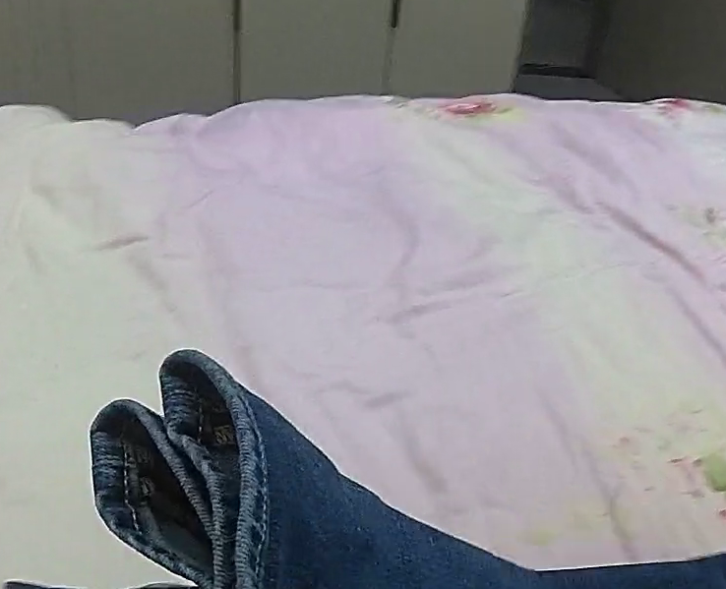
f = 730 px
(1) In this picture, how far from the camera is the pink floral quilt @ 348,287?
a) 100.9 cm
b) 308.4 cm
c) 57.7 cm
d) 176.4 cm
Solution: c) 57.7 cm
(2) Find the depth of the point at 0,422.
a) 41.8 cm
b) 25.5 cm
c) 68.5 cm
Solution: a) 41.8 cm
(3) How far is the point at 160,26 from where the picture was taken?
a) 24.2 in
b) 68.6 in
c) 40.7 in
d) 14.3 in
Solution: b) 68.6 in
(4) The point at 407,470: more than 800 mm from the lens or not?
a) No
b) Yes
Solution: a) No
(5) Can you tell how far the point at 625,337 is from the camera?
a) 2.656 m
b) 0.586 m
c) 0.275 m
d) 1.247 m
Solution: b) 0.586 m
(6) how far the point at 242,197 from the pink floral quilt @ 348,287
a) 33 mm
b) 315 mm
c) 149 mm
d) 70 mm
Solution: c) 149 mm
